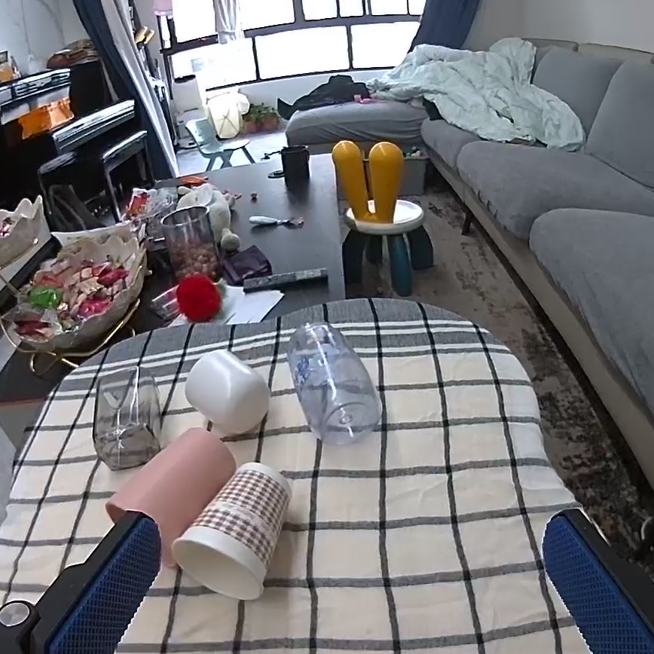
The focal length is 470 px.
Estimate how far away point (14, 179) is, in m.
1.792
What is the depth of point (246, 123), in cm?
410.0
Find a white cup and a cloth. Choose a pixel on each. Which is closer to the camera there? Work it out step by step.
White cup: pixel (225, 389), depth: about 42.9 cm
Cloth: pixel (485, 93), depth: about 187.6 cm
Compare the depths: 42.9 < 187.6
Closer to the camera: white cup
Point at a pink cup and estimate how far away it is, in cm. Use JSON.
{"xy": [179, 481], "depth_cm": 34.7}
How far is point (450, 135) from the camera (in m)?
1.785
